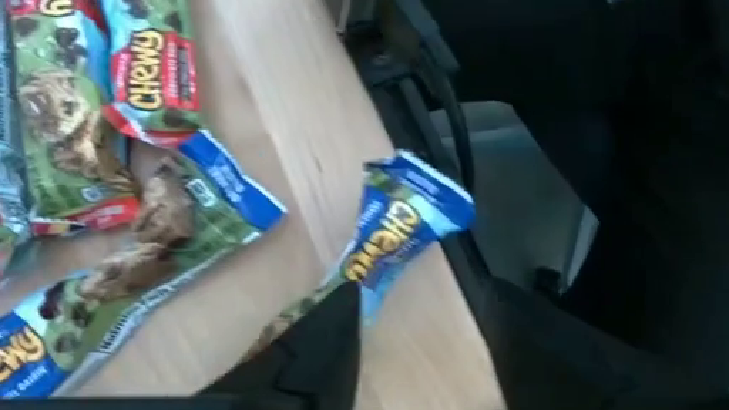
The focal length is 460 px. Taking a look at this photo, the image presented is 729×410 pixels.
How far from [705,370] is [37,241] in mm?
461

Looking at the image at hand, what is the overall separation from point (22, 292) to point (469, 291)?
0.535 feet

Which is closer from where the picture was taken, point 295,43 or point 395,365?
point 395,365

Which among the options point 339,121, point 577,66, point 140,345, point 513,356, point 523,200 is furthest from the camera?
point 523,200

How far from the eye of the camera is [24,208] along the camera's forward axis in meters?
0.153

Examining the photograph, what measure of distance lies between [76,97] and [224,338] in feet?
0.328

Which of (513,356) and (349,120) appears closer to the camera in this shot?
(513,356)

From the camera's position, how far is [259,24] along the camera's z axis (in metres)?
0.200

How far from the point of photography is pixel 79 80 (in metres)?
0.166

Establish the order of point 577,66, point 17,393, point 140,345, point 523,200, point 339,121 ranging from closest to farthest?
point 17,393
point 140,345
point 339,121
point 577,66
point 523,200

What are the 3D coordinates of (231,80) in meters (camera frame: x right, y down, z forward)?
(-0.055, -0.052, 0.193)

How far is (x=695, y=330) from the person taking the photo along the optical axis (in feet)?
1.234

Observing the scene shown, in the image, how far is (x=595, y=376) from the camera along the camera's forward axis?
0.201ft

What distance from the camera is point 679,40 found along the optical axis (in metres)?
0.474

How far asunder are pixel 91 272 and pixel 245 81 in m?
0.093

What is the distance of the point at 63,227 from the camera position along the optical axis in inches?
6.28

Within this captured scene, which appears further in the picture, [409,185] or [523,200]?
[523,200]

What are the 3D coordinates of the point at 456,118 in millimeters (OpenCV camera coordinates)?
(34, -32, 170)

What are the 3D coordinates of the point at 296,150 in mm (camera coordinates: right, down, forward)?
(-27, -22, 188)

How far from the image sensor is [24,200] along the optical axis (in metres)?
0.154

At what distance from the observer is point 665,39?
0.482m

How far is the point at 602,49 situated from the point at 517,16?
0.107 metres

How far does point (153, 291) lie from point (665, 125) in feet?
1.784
